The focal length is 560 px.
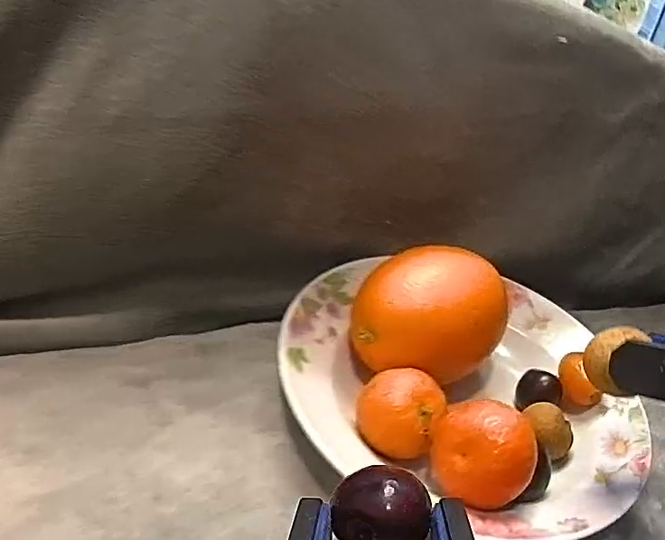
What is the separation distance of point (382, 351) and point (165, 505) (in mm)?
109

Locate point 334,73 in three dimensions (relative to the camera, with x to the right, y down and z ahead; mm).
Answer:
(0, -81, 219)

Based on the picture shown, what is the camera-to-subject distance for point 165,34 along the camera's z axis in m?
0.19

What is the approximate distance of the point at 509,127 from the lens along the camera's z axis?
0.27m

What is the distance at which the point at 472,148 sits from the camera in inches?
10.60

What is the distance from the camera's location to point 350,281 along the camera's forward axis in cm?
28.3

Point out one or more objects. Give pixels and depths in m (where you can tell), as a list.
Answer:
- dark purple round plum-like fruit (381, 511): 0.107 m
- tan longan (548, 430)

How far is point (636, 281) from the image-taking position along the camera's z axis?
377 mm

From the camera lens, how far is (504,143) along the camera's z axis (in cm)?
27.4

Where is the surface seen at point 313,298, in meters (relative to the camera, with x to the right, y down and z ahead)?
(-0.009, 0.013, 0.261)

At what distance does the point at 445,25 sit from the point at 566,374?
17.6 cm

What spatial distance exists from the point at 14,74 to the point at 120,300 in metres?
0.12

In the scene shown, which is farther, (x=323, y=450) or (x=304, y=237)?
(x=304, y=237)

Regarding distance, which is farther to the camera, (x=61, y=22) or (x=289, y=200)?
(x=289, y=200)

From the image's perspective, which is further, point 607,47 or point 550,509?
point 607,47

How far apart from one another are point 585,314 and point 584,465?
0.17 m

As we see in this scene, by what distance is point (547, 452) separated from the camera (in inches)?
8.32

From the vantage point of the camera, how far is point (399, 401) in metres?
0.21
